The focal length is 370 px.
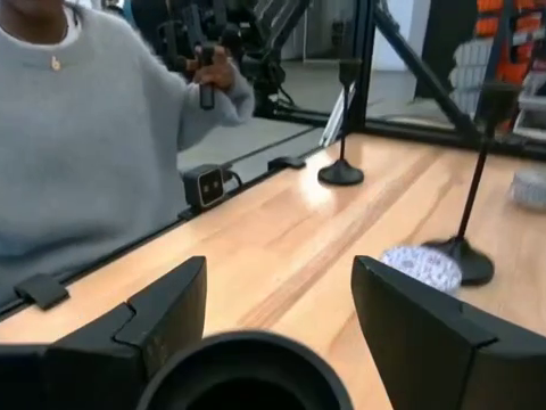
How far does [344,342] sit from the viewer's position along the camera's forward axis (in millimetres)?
282

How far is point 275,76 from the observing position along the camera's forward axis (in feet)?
2.883

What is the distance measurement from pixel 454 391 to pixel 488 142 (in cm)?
30.2

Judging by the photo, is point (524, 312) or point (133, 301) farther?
point (524, 312)

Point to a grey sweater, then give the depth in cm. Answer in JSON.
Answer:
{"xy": [48, 137], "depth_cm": 41.9}

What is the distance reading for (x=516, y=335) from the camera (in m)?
0.064

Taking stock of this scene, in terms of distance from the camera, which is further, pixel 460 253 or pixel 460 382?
pixel 460 253

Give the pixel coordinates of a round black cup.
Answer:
[230, 370]

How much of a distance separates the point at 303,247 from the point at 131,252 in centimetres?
18.6

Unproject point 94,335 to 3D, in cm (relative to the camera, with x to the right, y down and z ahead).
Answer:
(-3.0, 2.2, 5.9)

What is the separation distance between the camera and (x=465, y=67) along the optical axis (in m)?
2.492

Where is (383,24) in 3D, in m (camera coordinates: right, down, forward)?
(0.195, -0.321, 0.671)

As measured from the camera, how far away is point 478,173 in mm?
329

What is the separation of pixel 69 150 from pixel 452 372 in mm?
478

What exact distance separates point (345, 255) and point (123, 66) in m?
0.386

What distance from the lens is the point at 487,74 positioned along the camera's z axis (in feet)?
7.820

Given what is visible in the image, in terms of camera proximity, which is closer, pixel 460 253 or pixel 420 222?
pixel 460 253

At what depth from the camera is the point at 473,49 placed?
2.426 meters

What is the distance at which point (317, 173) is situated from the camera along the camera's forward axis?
0.591m
